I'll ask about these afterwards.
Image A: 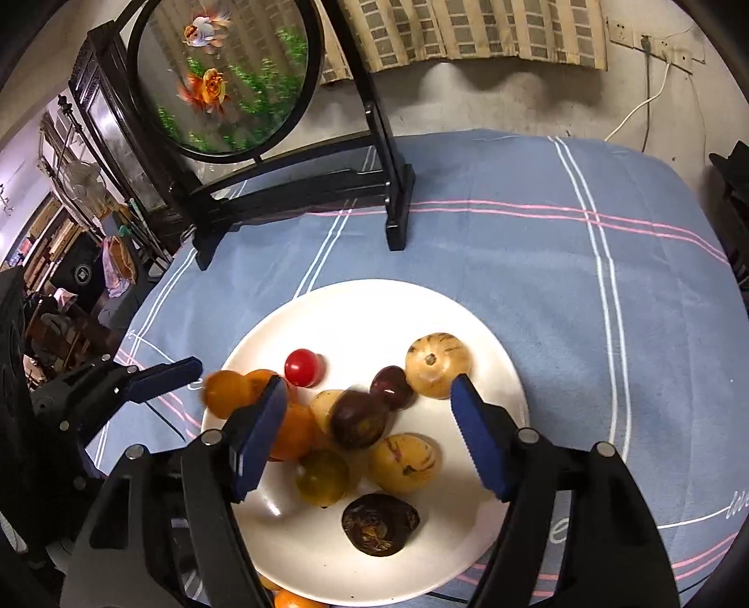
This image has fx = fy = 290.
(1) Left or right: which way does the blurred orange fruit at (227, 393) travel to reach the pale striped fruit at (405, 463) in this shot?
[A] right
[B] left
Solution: A
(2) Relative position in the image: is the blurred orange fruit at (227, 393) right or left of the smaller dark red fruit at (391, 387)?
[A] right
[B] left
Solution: B
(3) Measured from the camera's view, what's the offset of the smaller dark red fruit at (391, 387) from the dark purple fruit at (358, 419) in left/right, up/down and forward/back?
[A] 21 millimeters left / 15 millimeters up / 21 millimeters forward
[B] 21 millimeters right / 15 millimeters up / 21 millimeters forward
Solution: B
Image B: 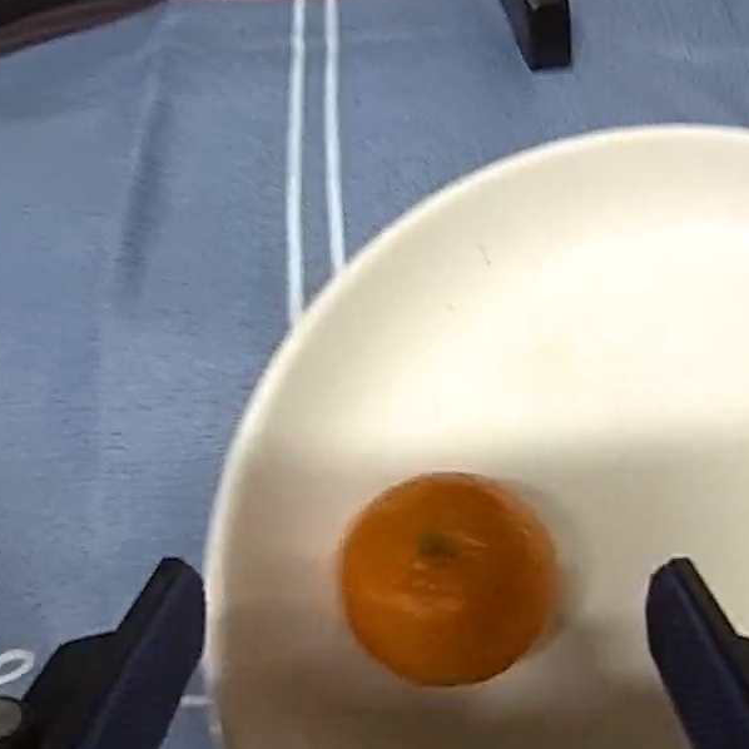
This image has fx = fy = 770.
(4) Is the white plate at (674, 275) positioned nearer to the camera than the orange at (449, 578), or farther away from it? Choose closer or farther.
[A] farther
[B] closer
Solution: A
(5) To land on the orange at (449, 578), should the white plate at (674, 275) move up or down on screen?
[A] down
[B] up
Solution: A
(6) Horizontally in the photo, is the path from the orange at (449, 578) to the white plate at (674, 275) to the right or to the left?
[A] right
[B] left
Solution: A
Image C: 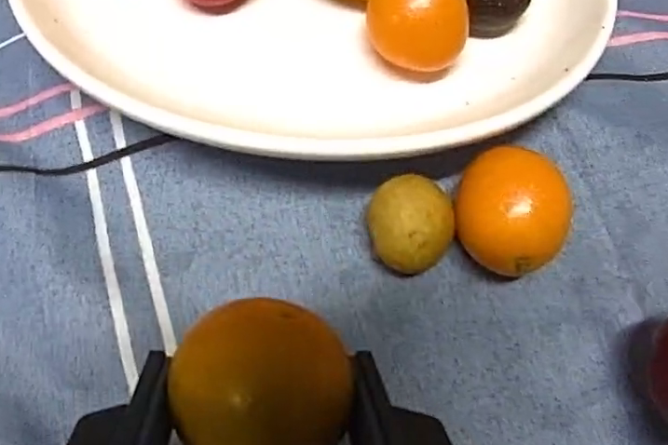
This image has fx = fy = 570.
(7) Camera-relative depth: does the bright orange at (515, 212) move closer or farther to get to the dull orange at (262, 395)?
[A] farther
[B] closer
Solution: B
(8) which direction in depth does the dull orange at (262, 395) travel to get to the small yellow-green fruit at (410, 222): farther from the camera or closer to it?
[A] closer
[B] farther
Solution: B
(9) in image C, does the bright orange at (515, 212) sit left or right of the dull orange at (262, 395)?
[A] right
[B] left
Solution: A
